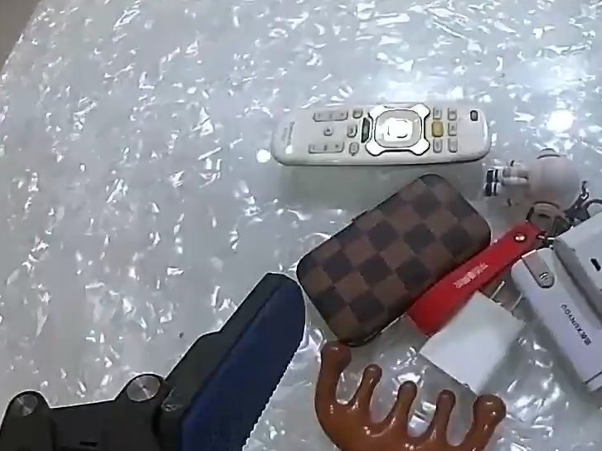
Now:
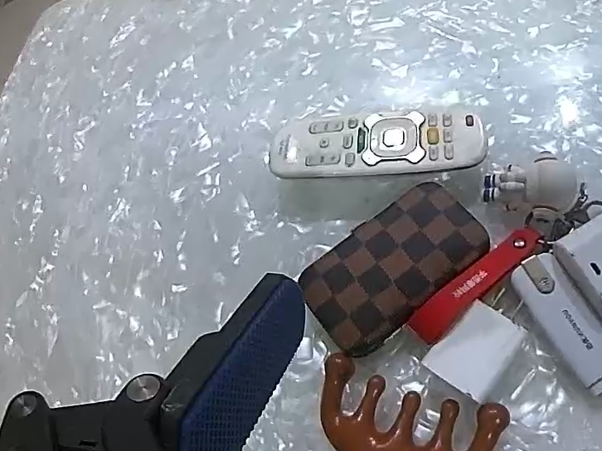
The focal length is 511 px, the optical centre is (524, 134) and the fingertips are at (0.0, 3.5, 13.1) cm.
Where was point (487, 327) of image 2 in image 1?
[486, 320]
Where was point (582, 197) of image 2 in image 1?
[583, 195]
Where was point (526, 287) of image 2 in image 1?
[525, 281]
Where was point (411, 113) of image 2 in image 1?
[416, 105]
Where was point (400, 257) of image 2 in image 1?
[401, 247]
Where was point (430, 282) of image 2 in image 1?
[430, 273]
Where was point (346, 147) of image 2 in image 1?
[350, 137]
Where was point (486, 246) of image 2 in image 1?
[487, 240]
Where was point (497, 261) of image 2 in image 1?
[498, 255]
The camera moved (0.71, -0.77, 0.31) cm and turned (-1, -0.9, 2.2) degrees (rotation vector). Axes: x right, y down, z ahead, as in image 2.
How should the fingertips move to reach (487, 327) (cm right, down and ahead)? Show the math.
In image 1: (486, 320)
Lens distortion: too large to triangulate
Depth ≈ 24.4 cm
Right of the camera ≈ -1.9 cm
Down from the camera ≈ 9.8 cm
Offset = (right, down, depth) - fingertips = (-1.9, 9.8, 24.4) - (0.0, 3.5, 13.1) = (-1.9, 6.3, 11.3) cm
Between the fingers? no
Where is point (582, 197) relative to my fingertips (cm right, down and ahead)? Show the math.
In image 1: (583, 195)
Lens distortion: small
With the camera's turn undone = (583, 195) rotated by (1, 0.9, -2.2) degrees = (593, 184)
Disparity in y = 184 - 197 = -13 px
Pixels from centre = 184 - 134 = 50 px
Depth = (focal length · move down - pixels from centre · move ahead) / disparity = (511 · (-0.77) - 50 · 0.31) / (-13) = (-393.47 - 15.5) / (-13) = -408.97 / (-13) = 31.5 cm
Right of the camera = (x - centre x) · depth / focal length = (582 - 524) · 31.5 / 511 = 3.6 cm
Down from the camera = (y - centre y) · depth / focal length = (197 - 134) · 31.5 / 511 = 3.9 cm
Offset = (right, down, depth) - fingertips = (3.6, 3.9, 31.5) - (0.0, 3.5, 13.1) = (3.6, 0.4, 18.4) cm
Between the fingers? no
